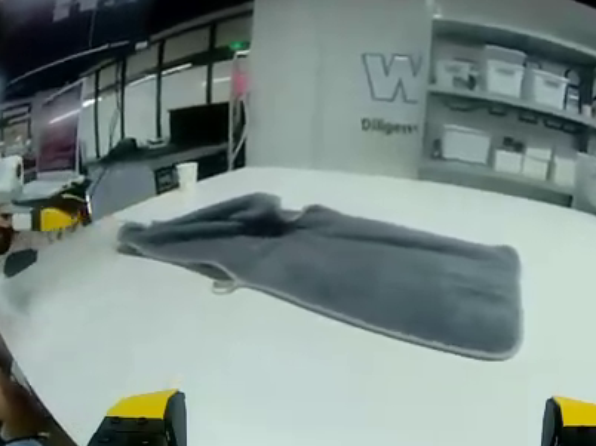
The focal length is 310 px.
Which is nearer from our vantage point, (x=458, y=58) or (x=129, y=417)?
(x=129, y=417)

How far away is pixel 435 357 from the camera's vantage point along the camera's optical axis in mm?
270

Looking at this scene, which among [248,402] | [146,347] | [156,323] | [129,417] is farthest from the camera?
[156,323]

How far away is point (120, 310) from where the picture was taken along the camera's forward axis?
36.4cm

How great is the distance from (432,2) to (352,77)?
108.3 centimetres

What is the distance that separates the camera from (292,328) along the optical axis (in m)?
0.332

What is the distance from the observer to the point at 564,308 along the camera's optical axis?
31.4 centimetres

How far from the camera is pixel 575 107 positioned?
1814 millimetres

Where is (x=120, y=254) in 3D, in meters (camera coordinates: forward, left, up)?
(0.537, 0.346, -0.049)

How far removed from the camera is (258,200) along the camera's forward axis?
56.7 cm

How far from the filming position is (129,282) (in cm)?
43.6

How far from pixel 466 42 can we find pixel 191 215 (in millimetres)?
2669

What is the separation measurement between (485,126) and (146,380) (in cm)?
286.1

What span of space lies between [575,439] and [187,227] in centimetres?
58.5

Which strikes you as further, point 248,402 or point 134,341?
point 134,341

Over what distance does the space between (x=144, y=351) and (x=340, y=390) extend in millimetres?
212

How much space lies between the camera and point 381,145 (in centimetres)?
272.7

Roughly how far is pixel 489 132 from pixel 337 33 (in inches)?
65.07

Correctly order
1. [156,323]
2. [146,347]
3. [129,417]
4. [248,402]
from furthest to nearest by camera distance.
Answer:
[156,323] → [146,347] → [248,402] → [129,417]

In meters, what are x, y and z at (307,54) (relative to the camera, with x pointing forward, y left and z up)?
(2.630, -0.026, 1.577)

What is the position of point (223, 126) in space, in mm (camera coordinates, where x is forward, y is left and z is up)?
(3136, 807, 1011)

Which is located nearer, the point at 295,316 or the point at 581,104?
the point at 295,316

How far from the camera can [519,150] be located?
2.203m
